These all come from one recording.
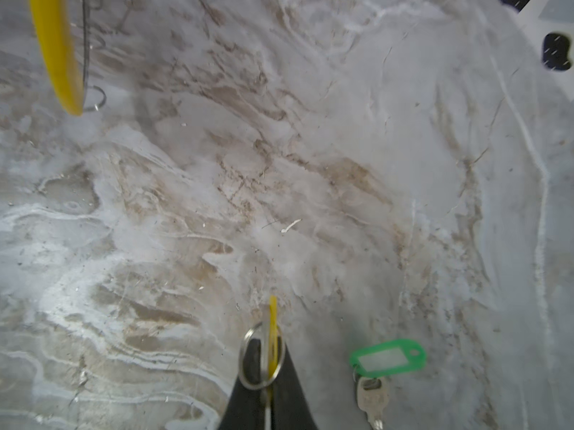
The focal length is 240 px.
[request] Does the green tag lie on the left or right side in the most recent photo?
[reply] right
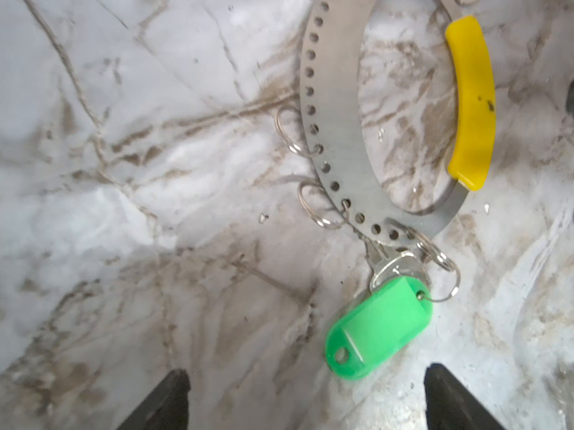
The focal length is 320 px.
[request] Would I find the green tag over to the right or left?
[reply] right
